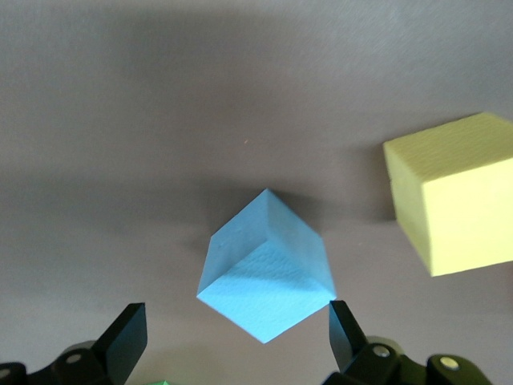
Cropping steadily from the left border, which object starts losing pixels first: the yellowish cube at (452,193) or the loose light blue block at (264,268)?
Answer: the loose light blue block
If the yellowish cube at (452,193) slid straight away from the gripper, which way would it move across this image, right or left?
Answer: right
